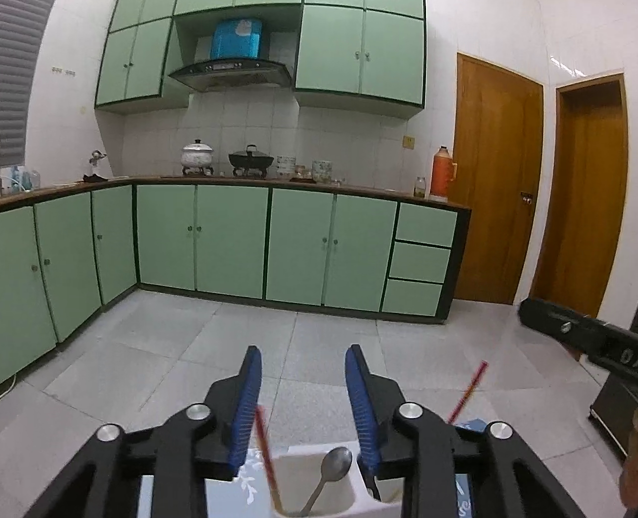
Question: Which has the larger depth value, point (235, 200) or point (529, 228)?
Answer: Point (529, 228), I'd say.

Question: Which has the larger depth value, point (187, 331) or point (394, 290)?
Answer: Point (394, 290), I'd say.

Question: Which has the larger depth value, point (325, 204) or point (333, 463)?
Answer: Point (325, 204), I'd say.

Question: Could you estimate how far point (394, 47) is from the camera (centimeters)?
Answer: Looks like 152 cm.

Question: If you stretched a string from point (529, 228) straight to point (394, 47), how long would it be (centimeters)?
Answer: My estimate is 185 cm.

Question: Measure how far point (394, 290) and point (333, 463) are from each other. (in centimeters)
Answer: Around 168 cm.

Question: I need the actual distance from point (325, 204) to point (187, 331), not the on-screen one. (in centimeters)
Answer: My estimate is 105 cm.

